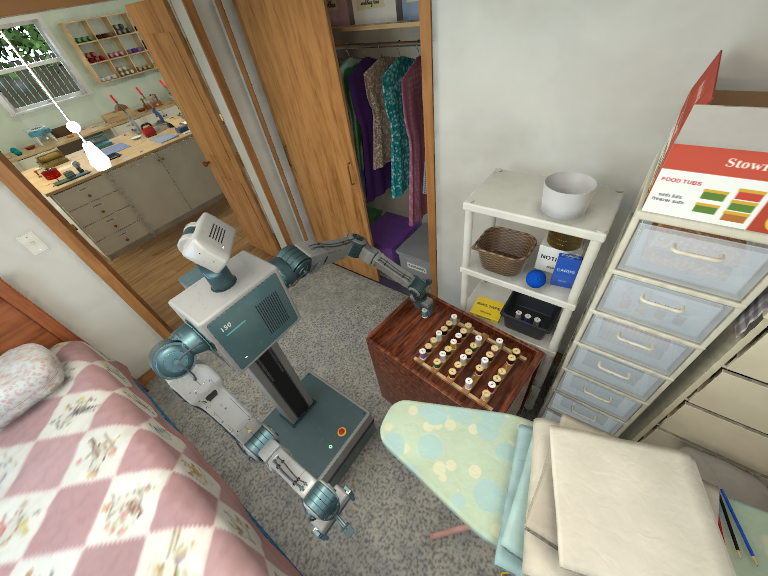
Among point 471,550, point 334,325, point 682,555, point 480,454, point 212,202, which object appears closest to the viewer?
point 682,555

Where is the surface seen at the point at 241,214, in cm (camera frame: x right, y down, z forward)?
(-141.6, -73.0, 318.7)

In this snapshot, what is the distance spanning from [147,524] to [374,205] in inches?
113.88

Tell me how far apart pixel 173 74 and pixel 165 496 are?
2681 millimetres

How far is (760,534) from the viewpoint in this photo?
0.801 m

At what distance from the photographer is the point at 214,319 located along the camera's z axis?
921mm

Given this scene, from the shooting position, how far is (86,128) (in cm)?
520.5

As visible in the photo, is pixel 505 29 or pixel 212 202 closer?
pixel 505 29

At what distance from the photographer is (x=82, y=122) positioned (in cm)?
527.6

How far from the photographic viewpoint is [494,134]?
1456mm

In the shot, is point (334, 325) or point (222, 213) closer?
point (334, 325)

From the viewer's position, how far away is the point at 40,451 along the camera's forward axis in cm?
138.0

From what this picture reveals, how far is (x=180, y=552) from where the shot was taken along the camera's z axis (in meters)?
1.058

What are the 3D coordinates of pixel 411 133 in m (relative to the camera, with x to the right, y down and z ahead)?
(0.174, -0.978, 2.031)

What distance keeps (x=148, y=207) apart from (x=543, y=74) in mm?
4299

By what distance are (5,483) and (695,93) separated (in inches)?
108.66

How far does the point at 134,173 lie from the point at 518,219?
13.866ft

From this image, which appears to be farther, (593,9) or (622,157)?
(622,157)

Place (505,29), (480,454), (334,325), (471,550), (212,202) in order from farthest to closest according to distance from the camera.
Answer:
(212,202)
(334,325)
(471,550)
(505,29)
(480,454)

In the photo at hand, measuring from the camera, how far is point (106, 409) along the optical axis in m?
1.488

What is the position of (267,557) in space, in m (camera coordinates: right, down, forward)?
(-0.436, 1.010, 1.202)

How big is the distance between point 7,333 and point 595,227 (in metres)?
2.771

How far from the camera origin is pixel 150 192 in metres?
3.788
